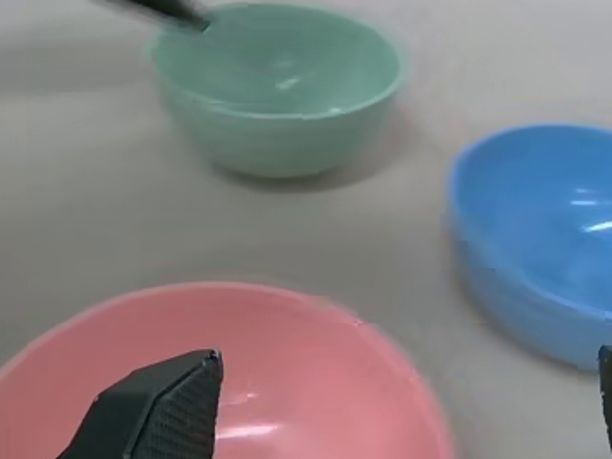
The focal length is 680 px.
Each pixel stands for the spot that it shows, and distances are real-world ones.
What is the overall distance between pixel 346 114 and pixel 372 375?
0.469 feet

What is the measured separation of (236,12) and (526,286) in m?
0.238

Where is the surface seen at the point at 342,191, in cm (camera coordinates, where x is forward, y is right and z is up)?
(36.0, 2.0, 1.9)

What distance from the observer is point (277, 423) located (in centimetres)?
23.9

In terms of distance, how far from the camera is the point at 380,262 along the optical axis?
321mm

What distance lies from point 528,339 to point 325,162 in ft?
0.448

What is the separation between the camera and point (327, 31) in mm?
408

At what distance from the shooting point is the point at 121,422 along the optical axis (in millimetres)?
72

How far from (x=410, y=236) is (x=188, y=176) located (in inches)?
4.69

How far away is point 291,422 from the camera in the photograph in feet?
0.782

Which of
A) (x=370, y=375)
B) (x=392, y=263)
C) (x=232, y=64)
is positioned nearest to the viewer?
(x=370, y=375)

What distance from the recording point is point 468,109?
1.425ft

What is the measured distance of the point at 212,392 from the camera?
99 mm

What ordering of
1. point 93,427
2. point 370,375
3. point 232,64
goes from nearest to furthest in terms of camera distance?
point 93,427
point 370,375
point 232,64

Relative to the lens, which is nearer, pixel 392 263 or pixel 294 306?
pixel 294 306

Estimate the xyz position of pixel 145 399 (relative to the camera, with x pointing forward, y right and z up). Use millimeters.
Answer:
(76, -18, -19)

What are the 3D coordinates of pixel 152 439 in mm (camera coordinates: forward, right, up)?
(71, -16, -22)

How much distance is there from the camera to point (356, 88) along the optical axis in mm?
407

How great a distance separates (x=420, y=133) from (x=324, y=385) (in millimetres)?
217

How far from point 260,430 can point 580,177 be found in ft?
0.648

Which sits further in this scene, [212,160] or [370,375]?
[212,160]

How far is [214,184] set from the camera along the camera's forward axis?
35.7cm

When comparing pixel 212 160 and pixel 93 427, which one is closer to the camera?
pixel 93 427
